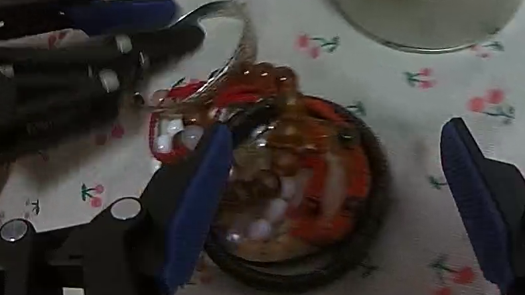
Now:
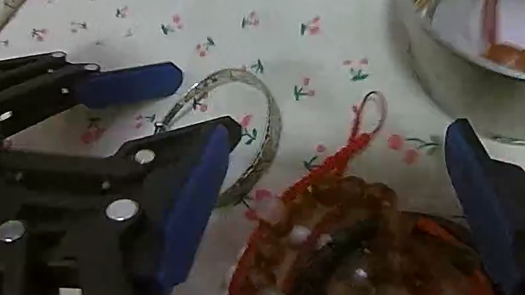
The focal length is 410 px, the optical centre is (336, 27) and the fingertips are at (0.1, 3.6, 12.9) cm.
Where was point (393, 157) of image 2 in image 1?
[300, 52]
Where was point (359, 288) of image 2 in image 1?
[258, 156]
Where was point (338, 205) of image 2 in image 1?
[249, 85]
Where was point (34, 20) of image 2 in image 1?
out of view
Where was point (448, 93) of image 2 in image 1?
[351, 5]
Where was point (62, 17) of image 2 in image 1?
out of view
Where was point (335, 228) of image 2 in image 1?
[242, 102]
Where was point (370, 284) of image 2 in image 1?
[268, 152]
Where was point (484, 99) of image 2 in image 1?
[380, 11]
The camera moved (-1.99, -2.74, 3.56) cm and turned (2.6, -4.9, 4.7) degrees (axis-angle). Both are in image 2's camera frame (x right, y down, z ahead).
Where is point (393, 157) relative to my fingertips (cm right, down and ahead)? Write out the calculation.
Match in image 1: (300, 52)
Lens distortion: small
Without the rotation = (300, 52) rotated by (-2.6, 4.9, -4.7) degrees = (338, 72)
Parallax in y = 72 - 157 = -85 px
Pixels from centre = 72 - 27 = 45 px
Depth = (focal length * move down - pixels from centre * move ahead) / parallax = (410 * (-2.74) - 45 * 3.56) / (-85) = (-1123.4 - 160.2) / (-85) = -1283.6 / (-85) = 15.1 cm
Right of the camera ≈ 2.2 cm
Down from the camera ≈ 5.0 cm
Offset = (right, down, depth) - fingertips = (2.2, 5.0, 15.1) - (0.1, 3.6, 12.9) = (2.1, 1.4, 2.2) cm
Between the fingers? no
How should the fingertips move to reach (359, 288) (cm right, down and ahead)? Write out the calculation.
Match in image 1: (258, 156)
Lens distortion: too large to triangulate
Depth ≈ 11.1 cm
Right of the camera ≈ 0.7 cm
Down from the camera ≈ 8.3 cm
Offset = (right, down, depth) - fingertips = (0.7, 8.3, 11.1) - (0.1, 3.6, 12.9) = (0.6, 4.7, -1.8) cm
Between the fingers? no
